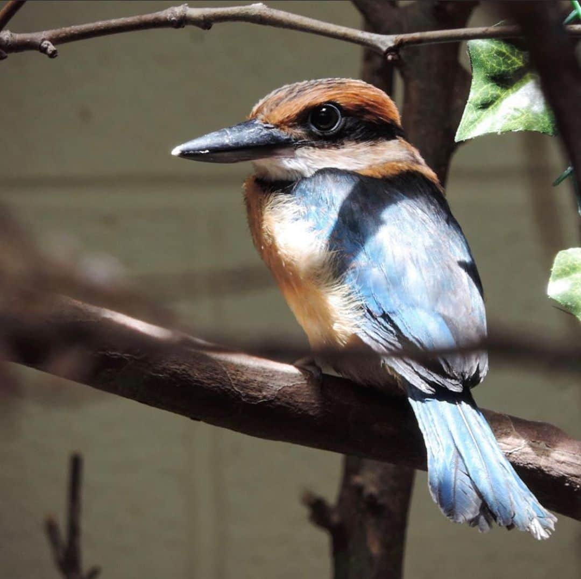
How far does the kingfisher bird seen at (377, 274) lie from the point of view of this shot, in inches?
The kingfisher bird seen at (377, 274) is at a depth of 16.6 inches.
